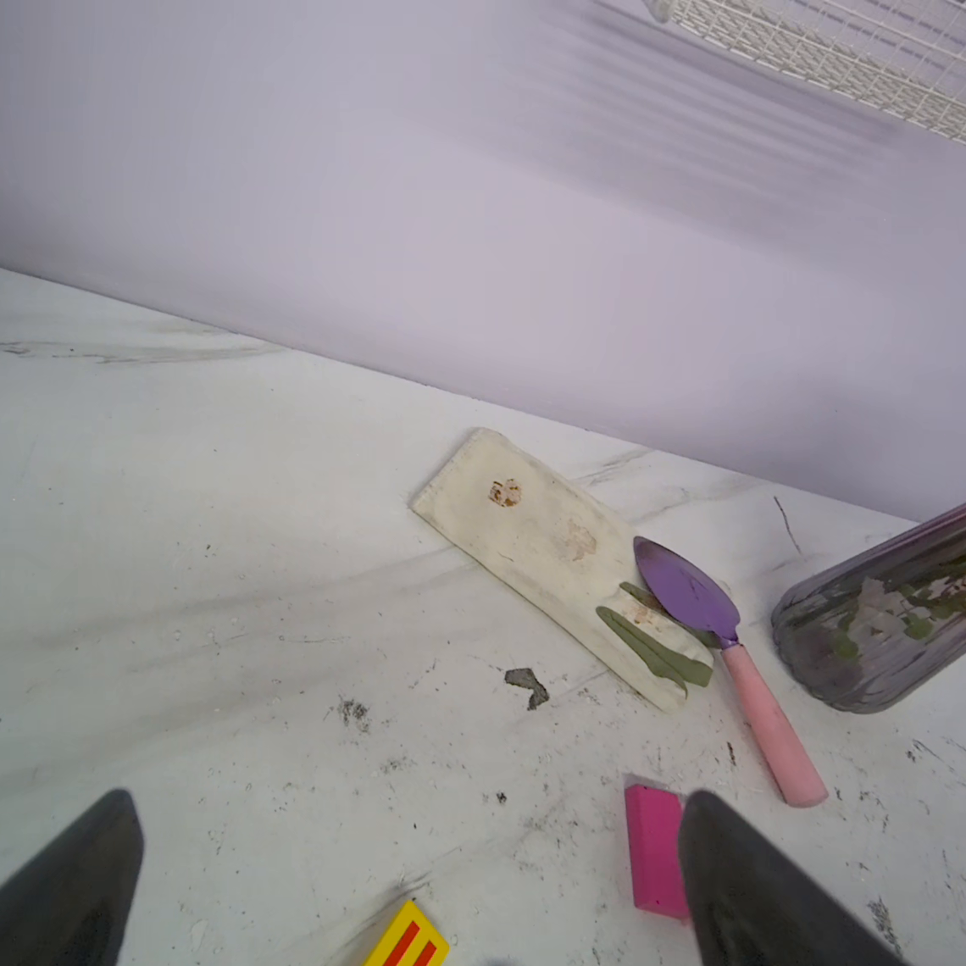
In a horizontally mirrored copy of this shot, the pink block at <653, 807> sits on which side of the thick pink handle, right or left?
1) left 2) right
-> 2) right
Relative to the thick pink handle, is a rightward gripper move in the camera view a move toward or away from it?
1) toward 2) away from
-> 1) toward
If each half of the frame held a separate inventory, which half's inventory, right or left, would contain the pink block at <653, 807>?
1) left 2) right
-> 2) right
